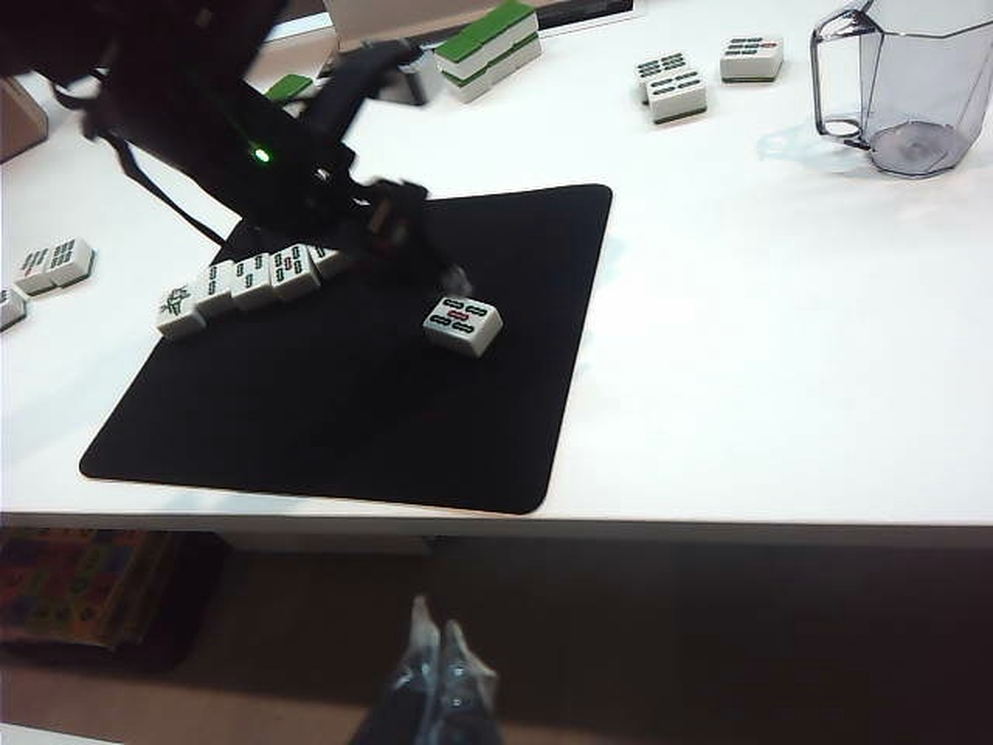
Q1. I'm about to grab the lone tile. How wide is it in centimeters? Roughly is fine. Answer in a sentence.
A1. The estimated width of the lone tile is 5 centimetres.

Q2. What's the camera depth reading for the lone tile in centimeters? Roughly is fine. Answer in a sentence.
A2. The distance between the lens and the lone tile is 47 centimetres.

